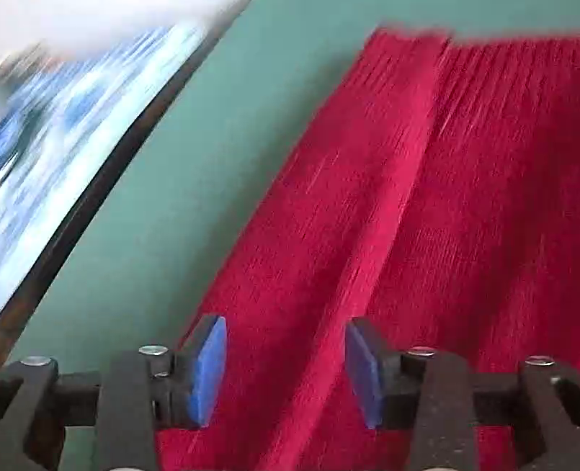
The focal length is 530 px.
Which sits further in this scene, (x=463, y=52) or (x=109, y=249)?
(x=109, y=249)

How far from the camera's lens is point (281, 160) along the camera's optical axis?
0.306m

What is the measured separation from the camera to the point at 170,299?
11.14 inches

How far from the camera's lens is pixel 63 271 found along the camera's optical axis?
367 millimetres

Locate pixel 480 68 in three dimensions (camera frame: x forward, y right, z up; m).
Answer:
(0.252, 0.097, 0.083)

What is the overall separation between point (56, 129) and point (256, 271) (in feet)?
1.562

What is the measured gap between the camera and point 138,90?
55.2 cm

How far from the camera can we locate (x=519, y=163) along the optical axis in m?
0.207

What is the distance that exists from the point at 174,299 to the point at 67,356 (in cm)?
8.7

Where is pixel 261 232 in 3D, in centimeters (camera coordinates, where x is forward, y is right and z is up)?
(25.2, -1.3, 0.1)

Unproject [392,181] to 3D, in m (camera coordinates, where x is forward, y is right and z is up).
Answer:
(0.234, 0.045, 0.024)

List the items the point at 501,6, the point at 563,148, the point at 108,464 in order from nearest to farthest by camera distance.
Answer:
the point at 108,464, the point at 563,148, the point at 501,6

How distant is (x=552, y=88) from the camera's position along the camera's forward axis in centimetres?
22.0

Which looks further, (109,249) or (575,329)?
(109,249)

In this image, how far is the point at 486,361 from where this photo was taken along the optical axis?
167mm

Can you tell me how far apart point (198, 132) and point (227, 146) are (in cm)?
4.3

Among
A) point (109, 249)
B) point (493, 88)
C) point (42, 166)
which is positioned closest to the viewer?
point (493, 88)

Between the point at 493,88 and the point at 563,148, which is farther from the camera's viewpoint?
the point at 493,88

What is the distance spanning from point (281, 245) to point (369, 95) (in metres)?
0.100

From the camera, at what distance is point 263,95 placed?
0.364m

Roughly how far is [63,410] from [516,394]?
0.260 feet

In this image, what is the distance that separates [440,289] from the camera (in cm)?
19.3

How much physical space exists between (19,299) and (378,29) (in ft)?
1.300
